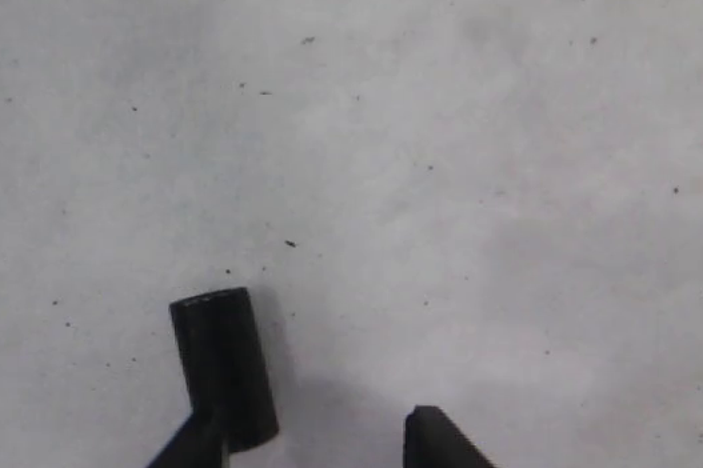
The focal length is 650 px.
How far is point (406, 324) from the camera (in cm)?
15.3
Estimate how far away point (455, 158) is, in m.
0.149
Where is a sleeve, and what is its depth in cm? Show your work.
Location: (223, 366)
Endpoints: (207, 294), (243, 451)
Size in the image = √((243 − 207)² + (451 − 294)²) = 161 px
True size ≈ 3.5 cm
Distance from the camera = focal length × true size / size in the image = 650 × 3.5 / 161 = 14.1 cm
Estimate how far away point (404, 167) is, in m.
0.150
